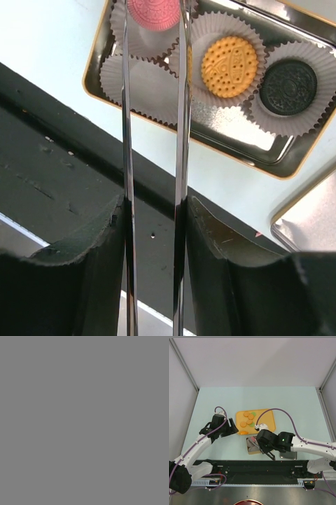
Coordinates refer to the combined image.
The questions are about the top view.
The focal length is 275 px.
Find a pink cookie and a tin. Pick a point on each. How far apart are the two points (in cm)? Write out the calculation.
Pink cookie: pixel (152, 11), depth ≈ 18.9 cm
Tin: pixel (274, 157), depth ≈ 25.3 cm
Difference across the image ≈ 14.9 cm
Depth difference = 25.3 − 18.9 = 6.4 cm
Distance = √(difference across the image² + depth difference²) = √(14.9² + 6.4²) = 16.2 cm
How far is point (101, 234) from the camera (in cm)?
9.1
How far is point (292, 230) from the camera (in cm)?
28.4
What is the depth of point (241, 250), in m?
0.076
